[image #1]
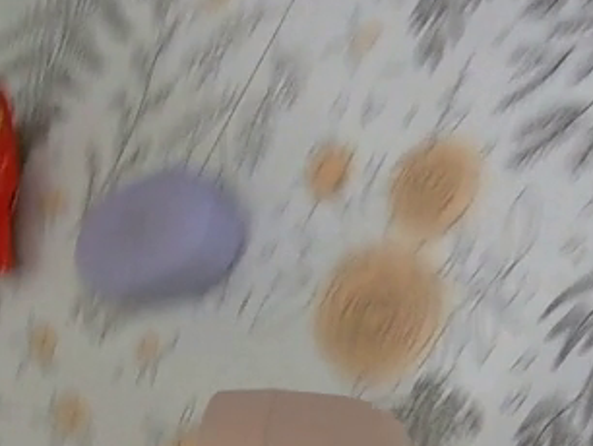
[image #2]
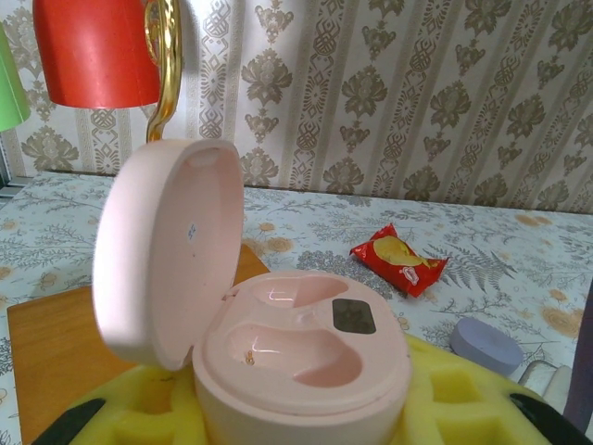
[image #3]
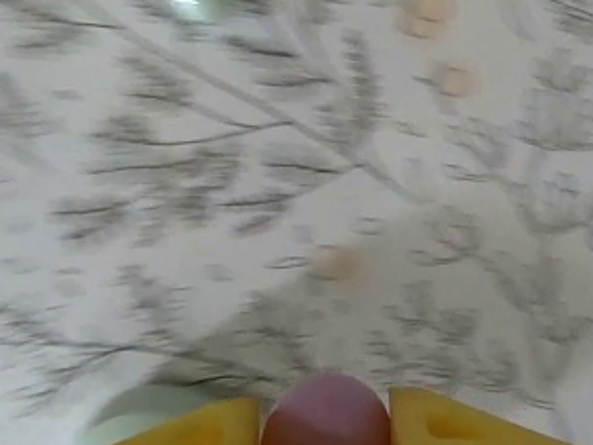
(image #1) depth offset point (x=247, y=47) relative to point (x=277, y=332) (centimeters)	5
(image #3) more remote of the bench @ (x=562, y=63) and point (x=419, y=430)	bench @ (x=562, y=63)
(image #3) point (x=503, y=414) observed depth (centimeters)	20
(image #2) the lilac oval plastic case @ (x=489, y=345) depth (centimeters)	32
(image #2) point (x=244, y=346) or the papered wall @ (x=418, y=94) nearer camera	point (x=244, y=346)
